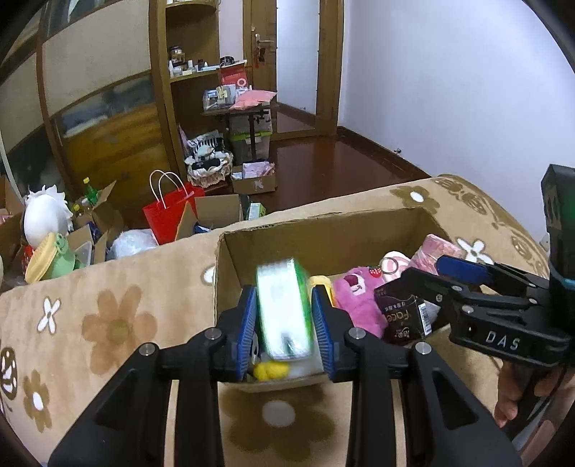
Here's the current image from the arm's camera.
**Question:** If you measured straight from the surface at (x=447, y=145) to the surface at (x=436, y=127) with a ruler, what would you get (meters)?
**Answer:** distance from the surface at (x=447, y=145) to the surface at (x=436, y=127) is roughly 0.144 meters

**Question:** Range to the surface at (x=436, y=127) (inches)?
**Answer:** Relative to the camera, the surface at (x=436, y=127) sits at a depth of 43.4 inches.

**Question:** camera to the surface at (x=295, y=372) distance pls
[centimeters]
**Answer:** The camera is separated from the surface at (x=295, y=372) by 12.4 centimeters.

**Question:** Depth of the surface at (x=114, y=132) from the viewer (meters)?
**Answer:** The range from the camera to the surface at (x=114, y=132) is 0.836 meters.

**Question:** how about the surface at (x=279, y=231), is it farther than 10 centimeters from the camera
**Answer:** yes

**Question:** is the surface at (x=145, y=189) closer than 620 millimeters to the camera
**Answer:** no

